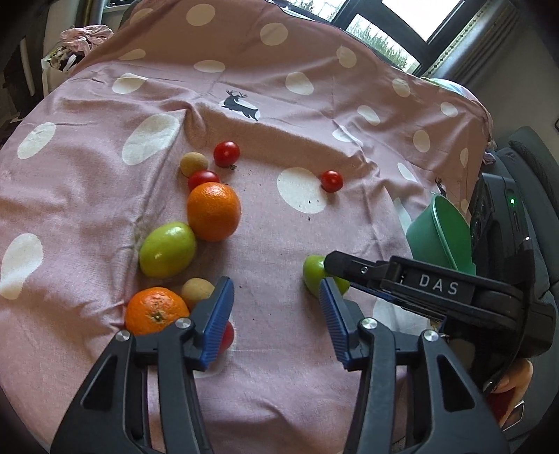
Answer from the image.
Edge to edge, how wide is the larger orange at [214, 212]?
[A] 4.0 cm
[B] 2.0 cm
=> [A]
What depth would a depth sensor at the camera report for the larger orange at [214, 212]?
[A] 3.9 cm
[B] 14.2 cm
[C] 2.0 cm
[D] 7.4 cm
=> [B]
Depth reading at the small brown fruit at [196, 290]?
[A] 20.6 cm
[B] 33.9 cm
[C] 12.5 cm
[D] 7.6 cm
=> [C]
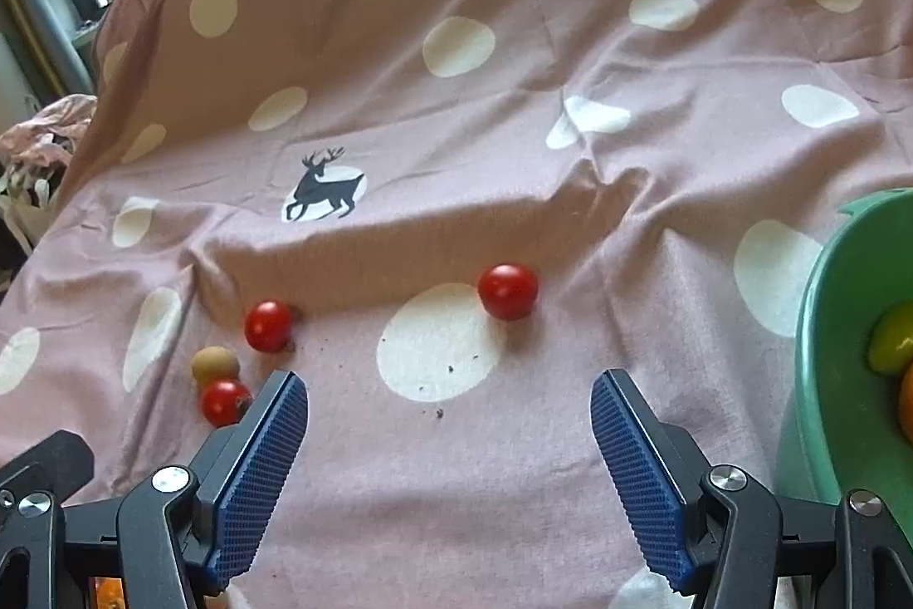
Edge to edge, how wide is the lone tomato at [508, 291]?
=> 2.9 cm.
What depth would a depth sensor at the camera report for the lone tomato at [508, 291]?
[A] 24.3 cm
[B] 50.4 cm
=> [A]
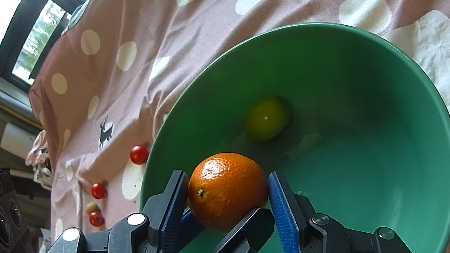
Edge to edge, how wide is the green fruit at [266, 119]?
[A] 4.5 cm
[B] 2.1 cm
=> [A]
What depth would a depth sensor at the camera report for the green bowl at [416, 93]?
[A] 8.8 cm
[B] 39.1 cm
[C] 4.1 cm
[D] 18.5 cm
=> [A]
